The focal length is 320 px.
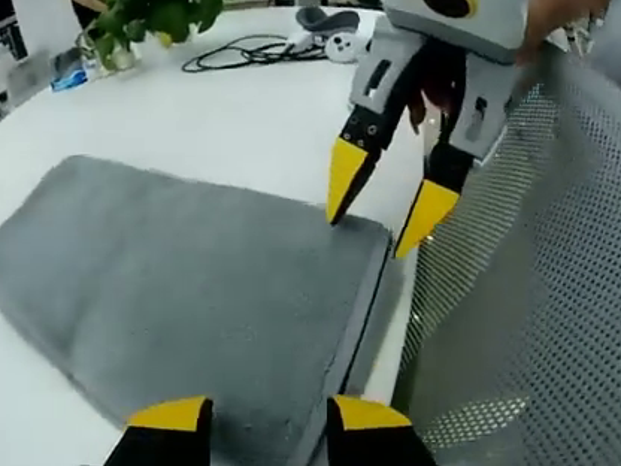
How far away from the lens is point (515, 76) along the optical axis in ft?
0.430

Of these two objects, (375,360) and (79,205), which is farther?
(79,205)

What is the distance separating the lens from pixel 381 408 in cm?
9.5

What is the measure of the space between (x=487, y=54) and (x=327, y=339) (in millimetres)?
176

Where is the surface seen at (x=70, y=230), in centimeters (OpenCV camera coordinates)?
(-20.2, -0.6, 21.3)

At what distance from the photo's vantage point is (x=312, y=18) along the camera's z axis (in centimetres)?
68.3

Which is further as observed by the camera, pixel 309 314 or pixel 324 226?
pixel 324 226

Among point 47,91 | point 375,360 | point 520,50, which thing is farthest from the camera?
point 47,91

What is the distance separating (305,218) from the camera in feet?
0.701

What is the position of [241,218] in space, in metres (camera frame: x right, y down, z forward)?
(-0.048, -0.010, 0.216)

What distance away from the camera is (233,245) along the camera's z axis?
7.88 inches

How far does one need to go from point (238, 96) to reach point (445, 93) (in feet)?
1.068

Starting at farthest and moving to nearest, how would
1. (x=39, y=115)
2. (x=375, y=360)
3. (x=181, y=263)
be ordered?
(x=39, y=115) > (x=181, y=263) > (x=375, y=360)

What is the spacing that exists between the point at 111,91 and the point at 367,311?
2.171 feet

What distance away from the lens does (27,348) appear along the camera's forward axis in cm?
15.1

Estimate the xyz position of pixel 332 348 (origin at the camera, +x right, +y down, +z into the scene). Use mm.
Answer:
(11, 57, 151)

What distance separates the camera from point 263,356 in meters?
0.148

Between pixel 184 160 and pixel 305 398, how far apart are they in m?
0.261

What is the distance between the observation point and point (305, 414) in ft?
0.416

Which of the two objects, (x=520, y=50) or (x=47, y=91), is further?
(x=47, y=91)

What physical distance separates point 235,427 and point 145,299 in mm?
98

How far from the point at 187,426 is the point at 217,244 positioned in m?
0.138

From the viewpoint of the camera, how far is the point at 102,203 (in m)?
0.234
